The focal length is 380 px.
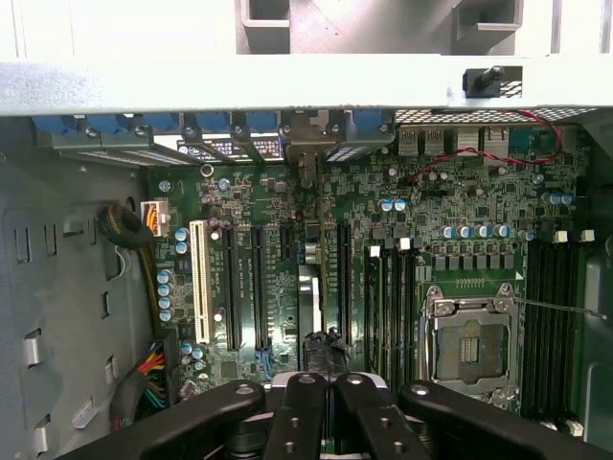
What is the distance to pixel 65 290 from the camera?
0.176 meters

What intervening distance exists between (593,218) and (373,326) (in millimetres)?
181

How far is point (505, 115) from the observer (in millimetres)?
211

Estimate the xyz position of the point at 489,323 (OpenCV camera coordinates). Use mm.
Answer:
(138, 67, 280)

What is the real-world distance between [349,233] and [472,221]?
0.092m

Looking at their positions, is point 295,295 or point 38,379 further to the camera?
point 295,295

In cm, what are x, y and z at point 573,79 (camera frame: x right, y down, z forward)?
(8.7, -5.0, 12.1)

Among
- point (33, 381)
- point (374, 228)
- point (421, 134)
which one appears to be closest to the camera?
point (33, 381)

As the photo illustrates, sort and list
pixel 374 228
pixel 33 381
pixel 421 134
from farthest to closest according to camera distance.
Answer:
pixel 374 228
pixel 421 134
pixel 33 381

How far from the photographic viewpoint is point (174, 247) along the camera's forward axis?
26.7 centimetres

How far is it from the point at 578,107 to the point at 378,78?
68 millimetres

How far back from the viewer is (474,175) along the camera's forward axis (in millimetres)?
273

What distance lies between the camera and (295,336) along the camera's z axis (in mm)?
280

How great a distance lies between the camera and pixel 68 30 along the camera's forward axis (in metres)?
0.269

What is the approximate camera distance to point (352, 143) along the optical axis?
162 mm

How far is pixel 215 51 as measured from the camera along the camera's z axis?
274 millimetres

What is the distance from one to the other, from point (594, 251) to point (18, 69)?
1.145 feet

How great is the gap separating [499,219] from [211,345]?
0.761 ft

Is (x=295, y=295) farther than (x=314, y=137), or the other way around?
(x=295, y=295)

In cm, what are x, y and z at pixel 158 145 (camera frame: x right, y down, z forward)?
(-6.5, -4.0, 16.7)

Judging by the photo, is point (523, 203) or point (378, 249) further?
point (523, 203)

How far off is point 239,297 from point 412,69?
0.662 feet

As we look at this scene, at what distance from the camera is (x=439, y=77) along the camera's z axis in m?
0.118
